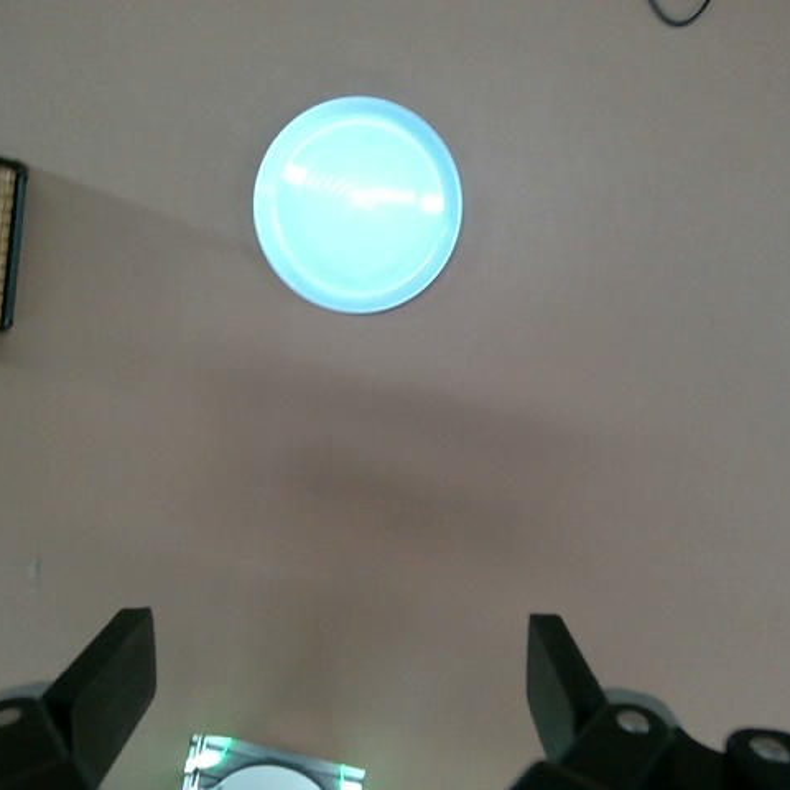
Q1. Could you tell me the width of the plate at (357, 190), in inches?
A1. Best guess: 7.4 in.

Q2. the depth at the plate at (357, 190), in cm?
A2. It's about 57.6 cm away.

